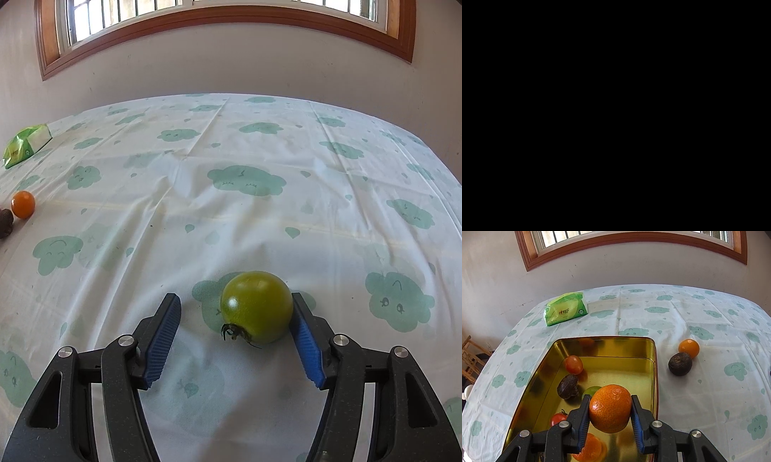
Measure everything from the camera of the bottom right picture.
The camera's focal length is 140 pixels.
### What distance separates the dark wrinkled fruit at 568,388 from the camera?
A. 33.6 cm
B. 61.1 cm
C. 18.4 cm
C

### Before I do anything, I need to know how wide the orange-red tomato at 574,364 is.
A. 1.8 cm
B. 5.1 cm
C. 3.1 cm
D. 8.6 cm
C

### what depth is the orange-red tomato at 574,364 at
A. 21.7 cm
B. 7.7 cm
C. 12.9 cm
A

### Camera-to-tangerine at 611,408 range?
A. 5.1 cm
B. 9.3 cm
B

